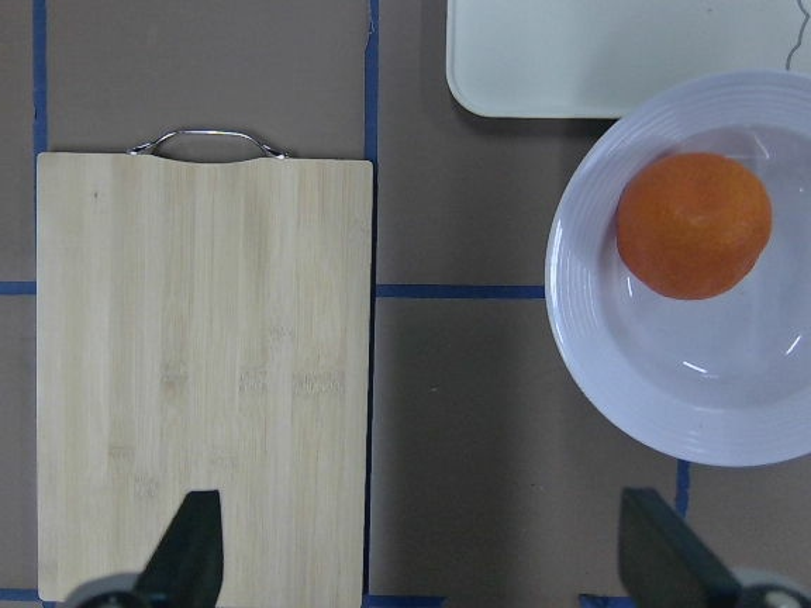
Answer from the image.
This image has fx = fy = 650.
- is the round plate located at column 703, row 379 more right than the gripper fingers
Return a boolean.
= True
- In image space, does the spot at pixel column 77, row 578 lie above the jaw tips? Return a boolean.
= False
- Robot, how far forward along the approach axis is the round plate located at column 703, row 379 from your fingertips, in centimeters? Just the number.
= 31.2
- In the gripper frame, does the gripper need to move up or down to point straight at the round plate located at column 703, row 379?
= down
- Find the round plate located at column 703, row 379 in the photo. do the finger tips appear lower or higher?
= Lower
